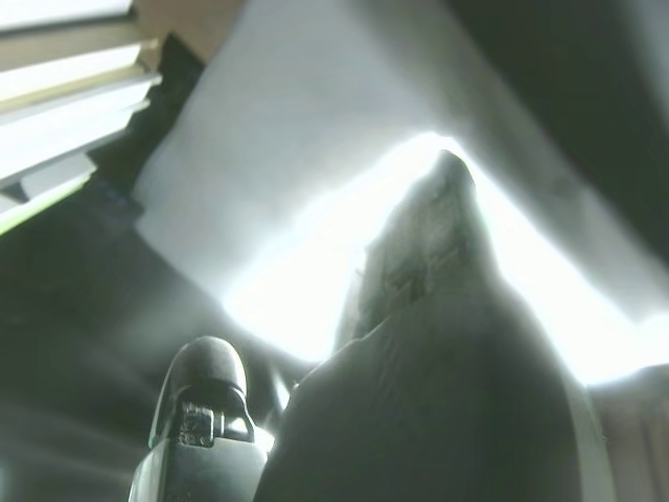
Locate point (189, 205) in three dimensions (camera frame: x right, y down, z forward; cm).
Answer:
(-25.0, -9.2, 51.3)

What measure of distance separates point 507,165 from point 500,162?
0.044 feet

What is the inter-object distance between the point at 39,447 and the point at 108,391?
0.151 metres

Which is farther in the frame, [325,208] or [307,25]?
[325,208]

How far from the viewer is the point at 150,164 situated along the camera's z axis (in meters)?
0.493

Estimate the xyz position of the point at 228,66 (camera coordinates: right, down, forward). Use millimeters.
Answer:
(-135, -209, 357)

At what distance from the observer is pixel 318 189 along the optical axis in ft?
1.362

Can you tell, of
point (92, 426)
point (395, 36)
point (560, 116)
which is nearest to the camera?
point (395, 36)

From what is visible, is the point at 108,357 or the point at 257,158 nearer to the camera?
the point at 257,158

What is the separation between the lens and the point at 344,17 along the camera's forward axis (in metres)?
0.290

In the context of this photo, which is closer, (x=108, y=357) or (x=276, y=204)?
(x=276, y=204)

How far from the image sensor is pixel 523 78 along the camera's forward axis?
396mm

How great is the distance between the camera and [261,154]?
412mm

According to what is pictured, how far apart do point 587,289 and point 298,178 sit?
16.85 inches

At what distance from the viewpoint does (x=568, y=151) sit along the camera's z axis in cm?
44.0

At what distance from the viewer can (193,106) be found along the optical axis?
0.406m

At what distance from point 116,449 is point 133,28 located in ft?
2.882

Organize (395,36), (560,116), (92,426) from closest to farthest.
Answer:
(395,36), (560,116), (92,426)

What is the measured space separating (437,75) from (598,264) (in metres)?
0.363

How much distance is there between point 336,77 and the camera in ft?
1.067

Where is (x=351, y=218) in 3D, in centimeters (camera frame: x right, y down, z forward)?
(-0.8, -6.1, 42.9)

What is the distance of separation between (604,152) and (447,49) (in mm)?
248

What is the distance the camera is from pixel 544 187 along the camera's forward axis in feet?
1.385
